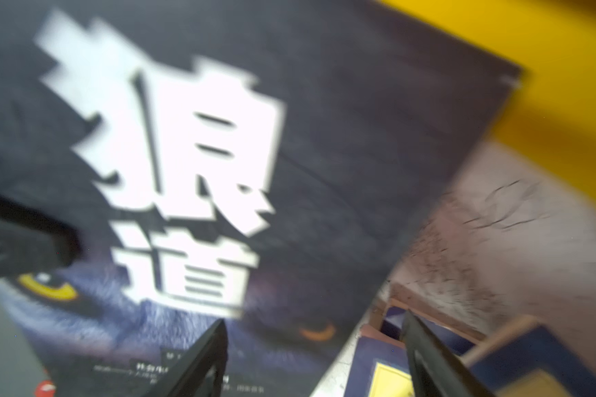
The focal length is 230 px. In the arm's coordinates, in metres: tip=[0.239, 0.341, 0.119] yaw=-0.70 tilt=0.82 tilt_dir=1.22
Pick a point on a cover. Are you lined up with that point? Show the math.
Cover: pixel (246, 142)
Going straight down, the gripper lands at: (357, 301)
Error right in the picture ≈ 0.000 m
Error up in the picture ≈ 0.052 m
Picture right, in the arm's axes = (cos(yaw), sin(yaw)) = (cos(-0.70), sin(-0.70)) = (0.765, -0.644)
Picture up, in the arm's axes = (-sin(yaw), cos(yaw)) = (0.644, 0.765)
Move = error right * picture right + error up * picture up = 0.000 * (0.765, -0.644) + 0.052 * (0.644, 0.765) = (0.033, 0.040) m
New position = tip + move = (0.239, 0.341) + (0.033, 0.040) = (0.272, 0.381) m
Distance to move = sqrt(0.033^2 + 0.040^2) = 0.052 m
Lined up (within 0.02 m)? 0.052 >= 0.02, so no
